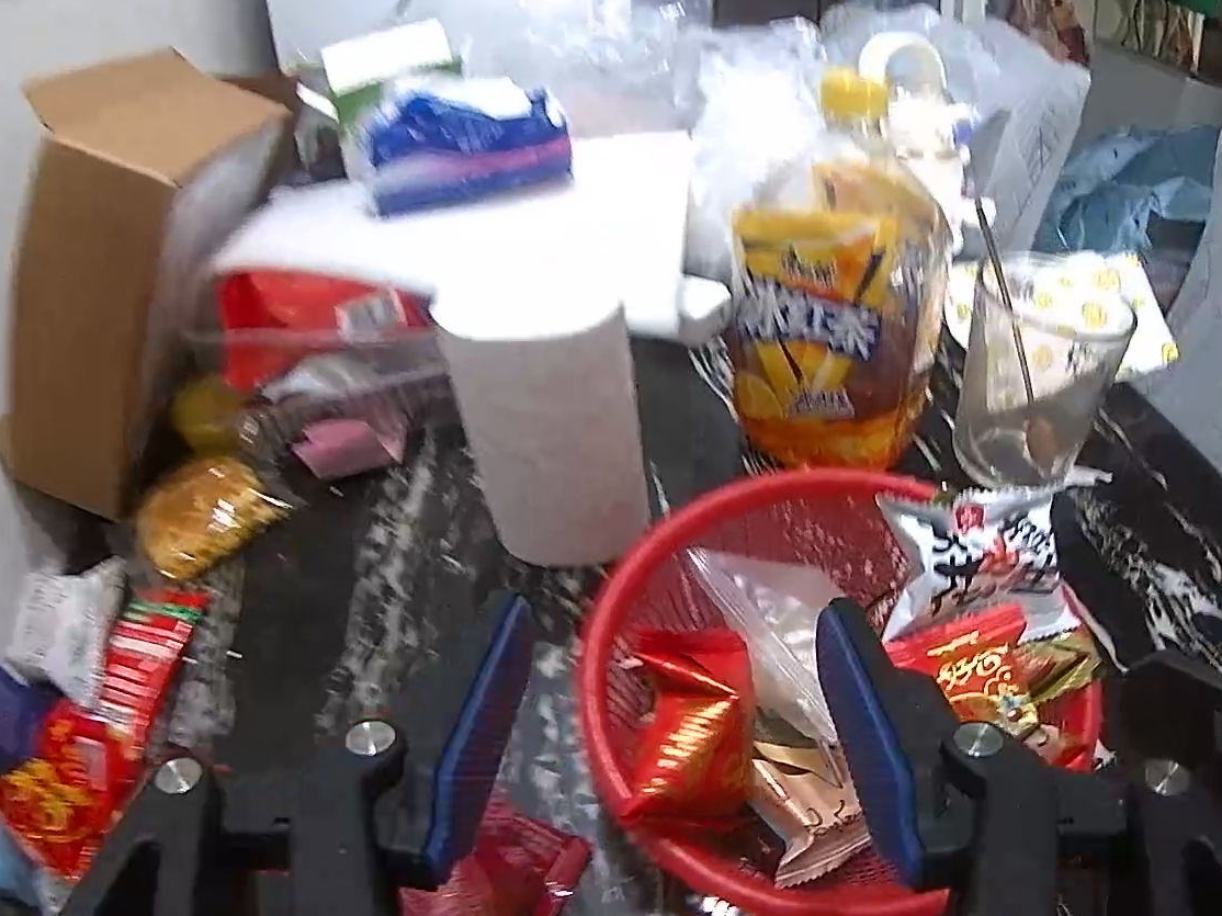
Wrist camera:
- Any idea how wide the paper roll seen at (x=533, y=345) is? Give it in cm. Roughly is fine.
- 7 centimetres
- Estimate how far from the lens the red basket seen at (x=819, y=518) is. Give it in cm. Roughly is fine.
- 27 centimetres
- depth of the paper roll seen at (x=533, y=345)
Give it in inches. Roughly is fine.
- 9 inches
